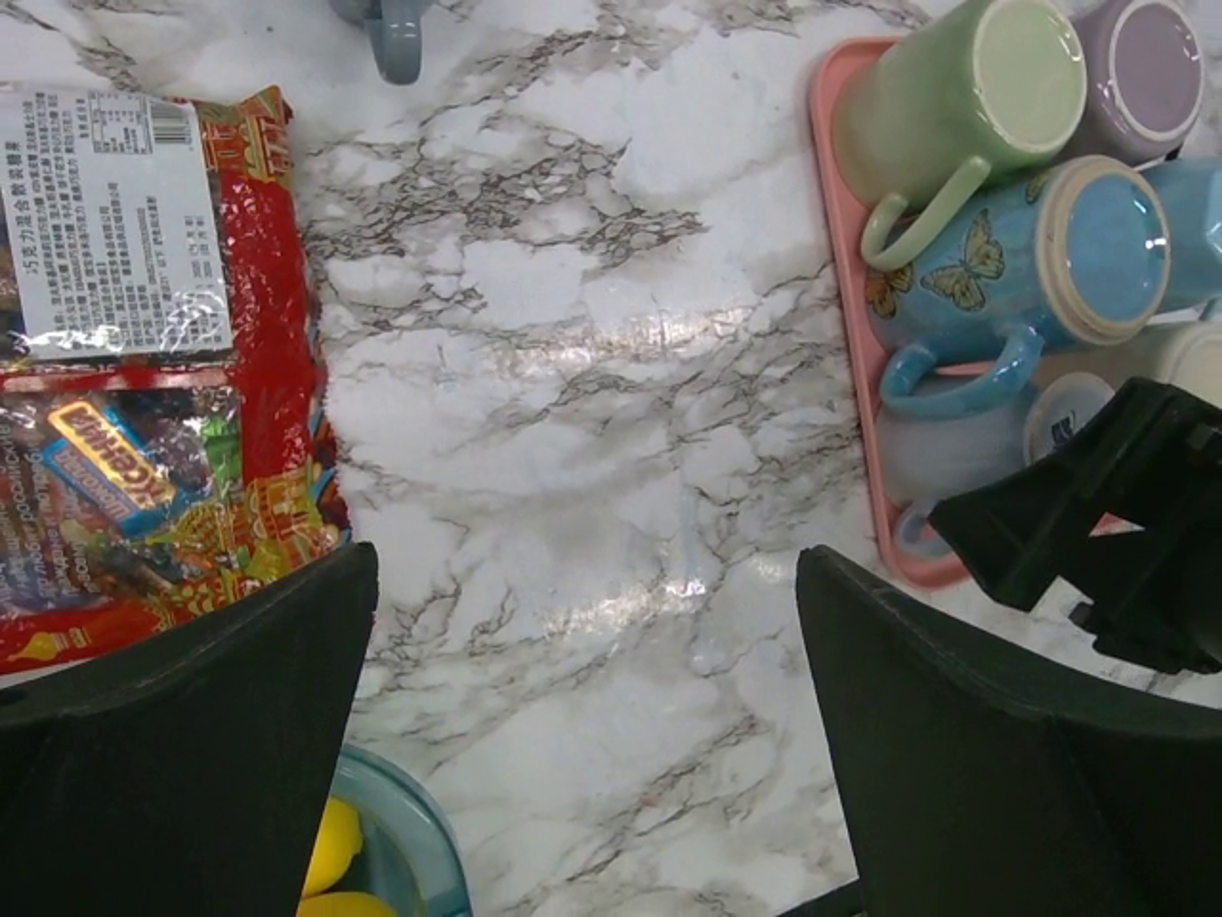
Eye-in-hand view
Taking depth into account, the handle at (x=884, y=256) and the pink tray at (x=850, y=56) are 11.9cm apart.
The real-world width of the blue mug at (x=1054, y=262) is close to 7.9cm.
